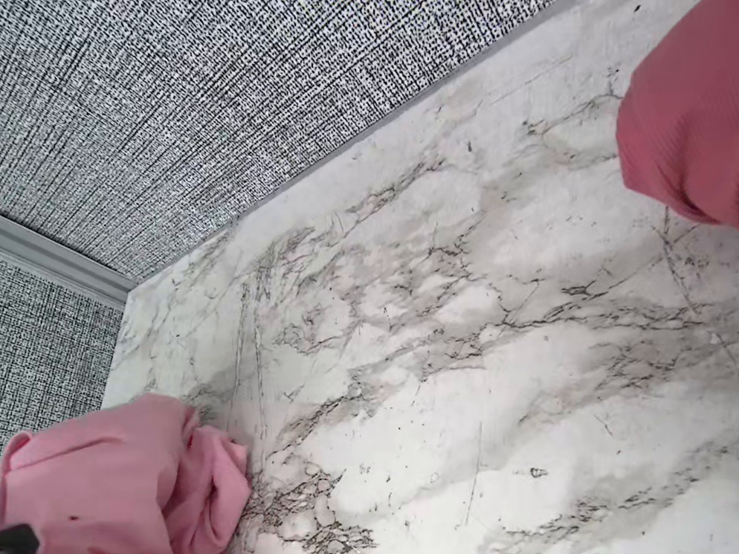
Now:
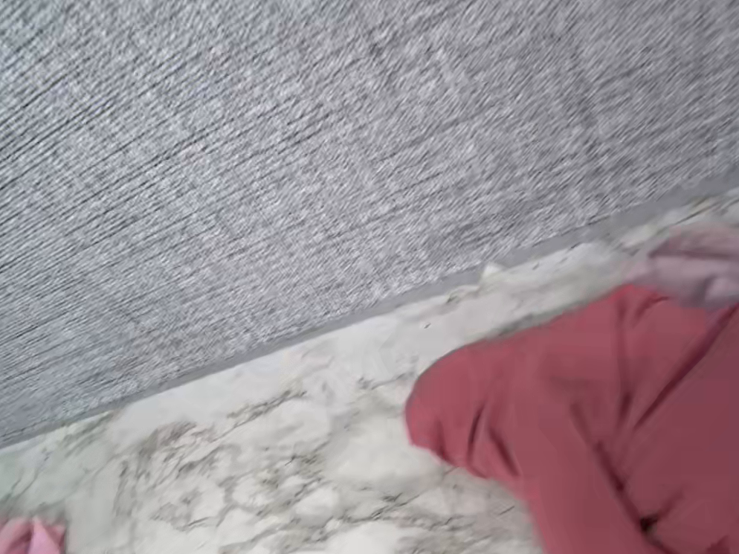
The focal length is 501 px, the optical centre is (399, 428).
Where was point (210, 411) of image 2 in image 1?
[327, 210]
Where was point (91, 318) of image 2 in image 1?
[186, 109]
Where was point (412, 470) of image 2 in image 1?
[610, 244]
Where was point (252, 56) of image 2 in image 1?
out of view
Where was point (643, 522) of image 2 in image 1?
out of view
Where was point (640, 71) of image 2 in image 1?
out of view
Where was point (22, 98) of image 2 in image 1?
out of view
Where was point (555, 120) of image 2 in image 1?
out of view
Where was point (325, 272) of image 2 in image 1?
out of view
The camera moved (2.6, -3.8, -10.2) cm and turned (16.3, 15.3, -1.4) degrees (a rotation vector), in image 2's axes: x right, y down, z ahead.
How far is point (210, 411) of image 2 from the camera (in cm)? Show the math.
In image 1: (327, 210)
Lens distortion: small, but non-square pixels can throw off triangulation
Depth by eye: about 54.1 cm
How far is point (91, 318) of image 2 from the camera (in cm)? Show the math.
In image 1: (186, 109)
Lens distortion: small, but non-square pixels can throw off triangulation
Depth by eye: about 57.3 cm
